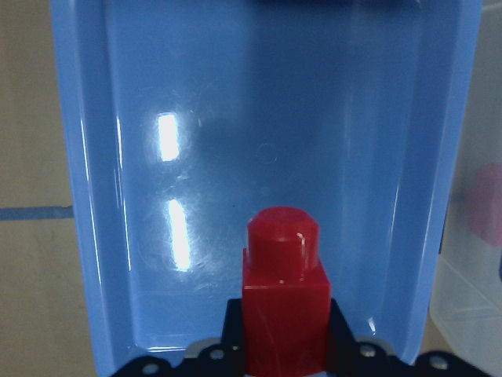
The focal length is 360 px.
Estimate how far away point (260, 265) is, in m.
0.130
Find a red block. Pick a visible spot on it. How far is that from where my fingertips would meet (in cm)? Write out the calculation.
Where the fingertips would meet: pixel (281, 320), depth ~ 16.0 cm
Red block: pixel (286, 290), depth ~ 12.5 cm
Ahead = object depth - fingertip depth = 12.5 - 16.0 = -3.5 cm
Right of the fingertips ~ -0.1 cm
Down from the fingertips ~ -2.3 cm
Distance = sqrt(ahead**2 + right**2 + down**2) = sqrt((-3.5)**2 + (-0.1)**2 + (-2.3)**2) = 4.2 cm
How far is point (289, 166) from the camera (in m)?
0.274
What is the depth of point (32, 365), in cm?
30.4
